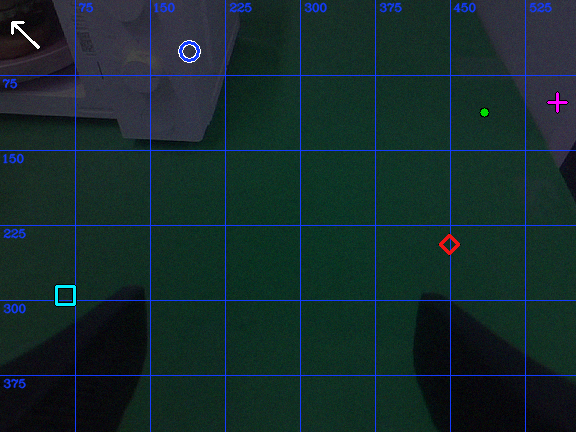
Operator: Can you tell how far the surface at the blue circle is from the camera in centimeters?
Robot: 43.9
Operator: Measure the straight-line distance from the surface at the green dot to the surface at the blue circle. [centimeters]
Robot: 36.6
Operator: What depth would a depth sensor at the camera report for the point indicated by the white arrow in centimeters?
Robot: 46.6
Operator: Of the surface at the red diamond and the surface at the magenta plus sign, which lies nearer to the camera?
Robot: surface at the red diamond
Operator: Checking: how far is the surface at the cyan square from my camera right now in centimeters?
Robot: 40.4
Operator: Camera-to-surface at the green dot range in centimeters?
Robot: 57.7
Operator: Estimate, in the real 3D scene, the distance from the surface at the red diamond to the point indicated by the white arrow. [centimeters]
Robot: 48.5
